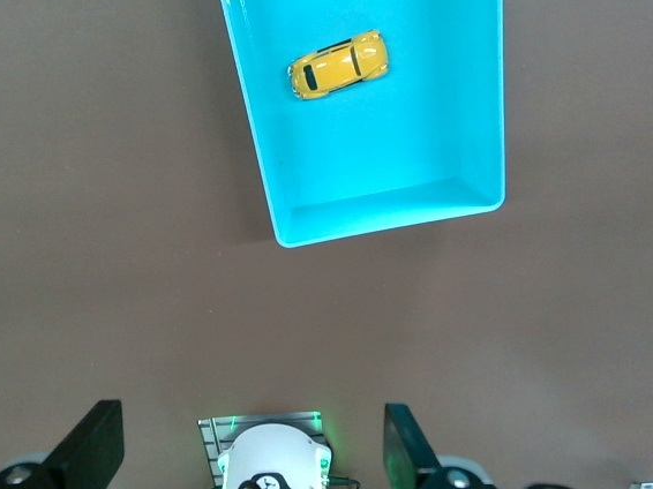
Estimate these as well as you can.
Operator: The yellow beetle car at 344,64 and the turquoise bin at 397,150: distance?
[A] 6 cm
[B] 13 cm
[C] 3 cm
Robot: [B]
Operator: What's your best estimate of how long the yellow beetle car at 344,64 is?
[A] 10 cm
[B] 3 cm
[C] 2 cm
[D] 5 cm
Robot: [A]
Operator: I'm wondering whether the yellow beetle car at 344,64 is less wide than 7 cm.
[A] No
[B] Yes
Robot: [B]
